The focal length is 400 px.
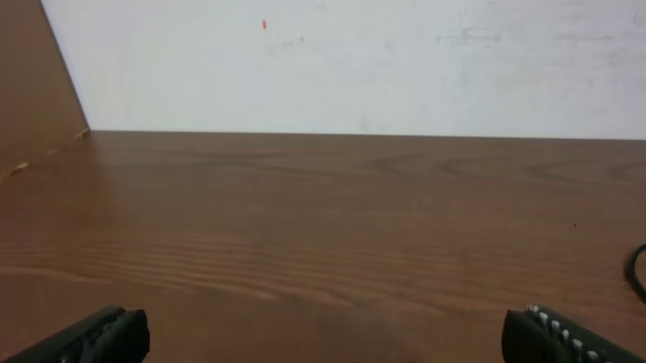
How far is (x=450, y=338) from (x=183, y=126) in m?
0.56

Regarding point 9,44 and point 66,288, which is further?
point 9,44

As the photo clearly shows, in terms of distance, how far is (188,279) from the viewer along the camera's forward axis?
359 mm

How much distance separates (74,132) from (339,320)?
61.5cm

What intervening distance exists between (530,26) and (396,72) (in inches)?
7.11

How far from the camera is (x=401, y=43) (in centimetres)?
55.2

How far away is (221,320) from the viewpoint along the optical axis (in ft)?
1.03

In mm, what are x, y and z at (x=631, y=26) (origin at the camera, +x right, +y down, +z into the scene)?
(388, -195, 491)

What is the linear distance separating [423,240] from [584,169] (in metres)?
0.26

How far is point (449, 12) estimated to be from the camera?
523 millimetres

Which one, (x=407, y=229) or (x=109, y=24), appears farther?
(x=109, y=24)

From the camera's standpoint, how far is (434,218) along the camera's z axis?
1.375ft

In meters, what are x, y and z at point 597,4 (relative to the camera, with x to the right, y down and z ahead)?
(0.342, -0.221, 0.487)

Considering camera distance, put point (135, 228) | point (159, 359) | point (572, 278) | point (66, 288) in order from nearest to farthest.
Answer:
point (159, 359)
point (572, 278)
point (66, 288)
point (135, 228)

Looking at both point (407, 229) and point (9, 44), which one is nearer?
point (407, 229)

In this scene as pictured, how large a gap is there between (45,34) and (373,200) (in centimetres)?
58.0

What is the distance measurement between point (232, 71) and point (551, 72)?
0.46m

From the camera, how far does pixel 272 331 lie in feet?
0.99

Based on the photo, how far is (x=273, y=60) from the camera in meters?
0.60

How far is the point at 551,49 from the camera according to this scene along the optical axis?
20.49 inches

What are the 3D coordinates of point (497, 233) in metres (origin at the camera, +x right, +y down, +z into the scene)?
(0.174, 0.052, 0.390)

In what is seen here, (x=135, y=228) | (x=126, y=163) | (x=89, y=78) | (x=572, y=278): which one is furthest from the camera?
(x=89, y=78)

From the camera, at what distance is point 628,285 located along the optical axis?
31.9 cm
